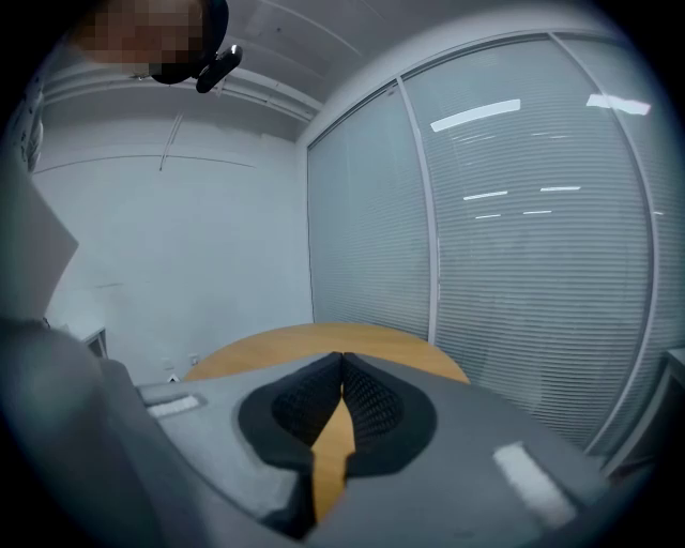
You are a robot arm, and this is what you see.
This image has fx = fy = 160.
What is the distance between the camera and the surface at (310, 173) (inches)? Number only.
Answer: 57.9
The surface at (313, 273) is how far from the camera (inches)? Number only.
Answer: 59.5
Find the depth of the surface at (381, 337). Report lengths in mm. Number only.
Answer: 766
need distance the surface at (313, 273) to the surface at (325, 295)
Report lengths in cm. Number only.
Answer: 27.0
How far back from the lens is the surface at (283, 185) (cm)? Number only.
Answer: 161.1
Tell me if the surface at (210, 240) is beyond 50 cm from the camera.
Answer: yes
